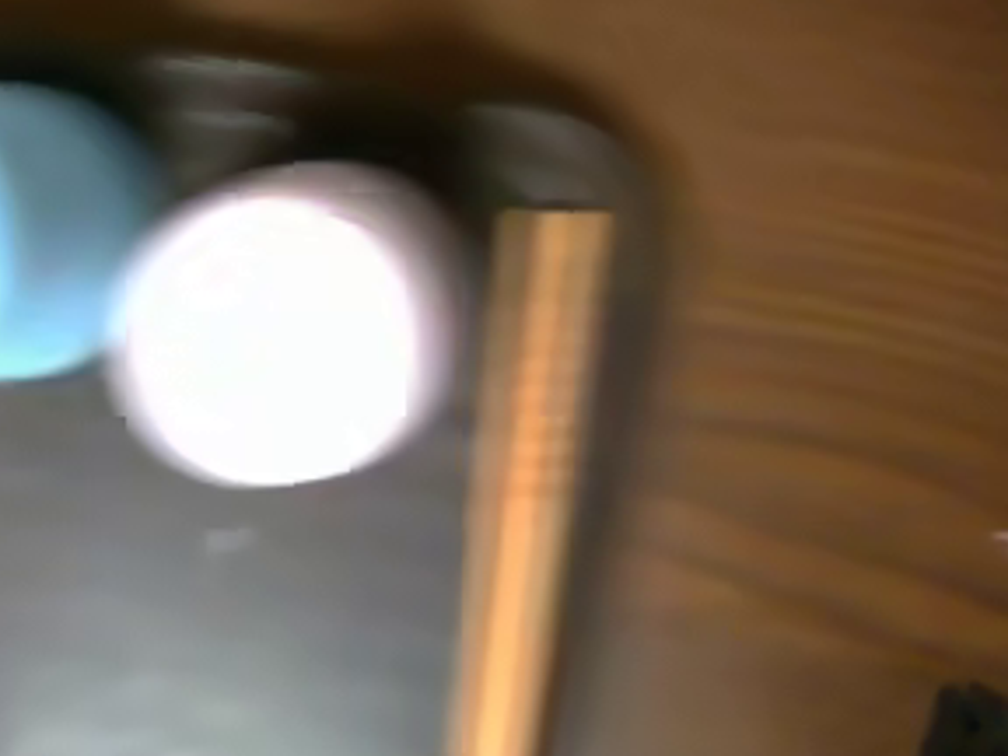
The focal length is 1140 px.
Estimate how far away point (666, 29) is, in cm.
28.4
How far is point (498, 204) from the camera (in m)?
0.29
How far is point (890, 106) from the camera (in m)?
0.28
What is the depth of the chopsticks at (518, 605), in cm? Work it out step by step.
Actual size: about 2.6 cm
Opposite edges: (464, 600), (561, 610)
Apparent size = sqrt((561 - 464)^2 + (610 - 600)^2) = 98 px
Distance = focal length * actual size / apparent size = 1140 * 2.6 / 98 = 30.2 cm
